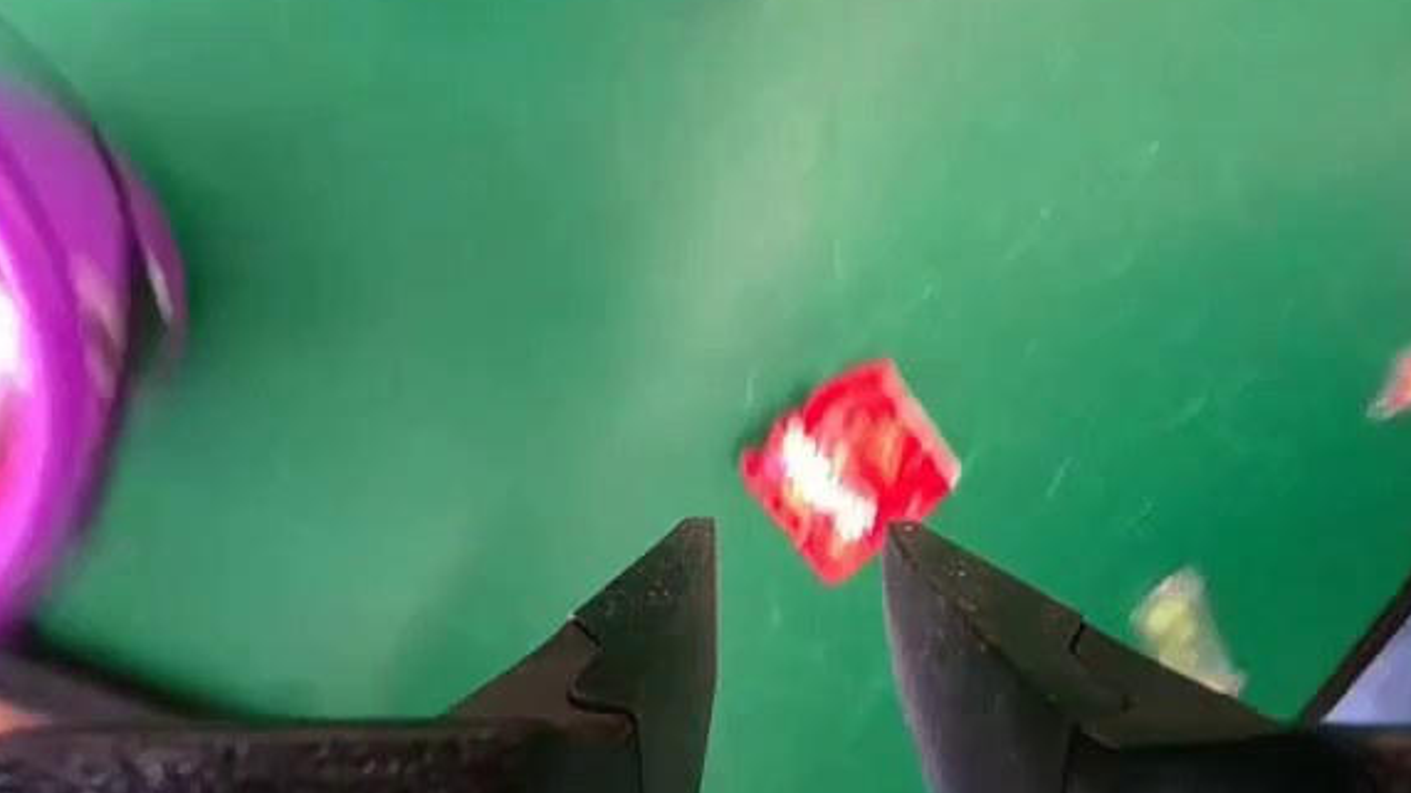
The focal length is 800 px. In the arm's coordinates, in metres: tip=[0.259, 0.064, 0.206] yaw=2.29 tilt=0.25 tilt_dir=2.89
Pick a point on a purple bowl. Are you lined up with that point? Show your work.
Purple bowl: at (67, 218)
Where the gripper would land: (647, 356)
Offset right in the picture ≈ -0.127 m
Offset up in the picture ≈ 0.049 m
Picture right, in the arm's axes = (cos(yaw), sin(yaw)) = (cos(2.29), sin(2.29)) = (-0.659, 0.752)
Picture up, in the arm's axes = (-sin(yaw), cos(yaw)) = (-0.752, -0.659)
Move = offset right * picture right + offset up * picture up = -0.127 * (-0.659, 0.752) + 0.049 * (-0.752, -0.659) = (0.047, -0.128) m
Target = tip + move = (0.259, 0.064) + (0.047, -0.128) = (0.306, -0.064) m
Length of the move = sqrt(0.047^2 + (-0.128)^2) = 0.136 m
Lined up (within 0.02 m)? 0.136 >= 0.02, so no
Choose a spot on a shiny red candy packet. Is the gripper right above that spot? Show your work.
Shiny red candy packet: at (853, 470)
Where the gripper would land: (647, 356)
Offset right in the picture ≈ 0.083 m
Offset up in the picture ≈ -0.049 m
Picture right, in the arm's axes = (cos(yaw), sin(yaw)) = (cos(2.29), sin(2.29)) = (-0.659, 0.752)
Picture up, in the arm's axes = (-sin(yaw), cos(yaw)) = (-0.752, -0.659)
Move = offset right * picture right + offset up * picture up = 0.083 * (-0.659, 0.752) + (-0.049) * (-0.752, -0.659) = (-0.018, 0.095) m
Target = tip + move = (0.259, 0.064) + (-0.018, 0.095) = (0.241, 0.159) m
Length of the move = sqrt((-0.018)^2 + 0.095^2) = 0.097 m
Lined up (within 0.02 m)? 0.097 >= 0.02, so no
